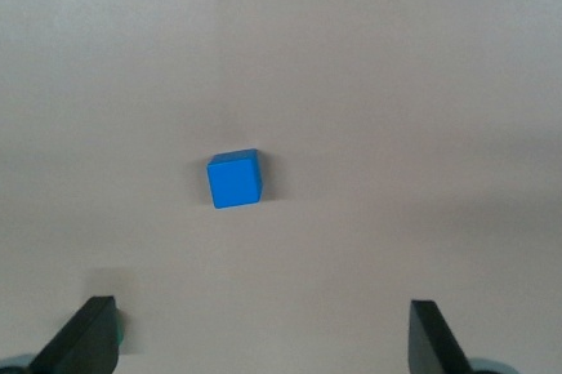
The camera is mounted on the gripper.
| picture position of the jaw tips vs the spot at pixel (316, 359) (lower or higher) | Higher. |
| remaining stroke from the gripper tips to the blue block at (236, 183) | 36.0 centimetres. |
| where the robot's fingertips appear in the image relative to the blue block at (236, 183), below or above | Below. |
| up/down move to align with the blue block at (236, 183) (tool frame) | Down 3.8 centimetres. |
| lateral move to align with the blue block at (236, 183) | Left 5.4 centimetres. |
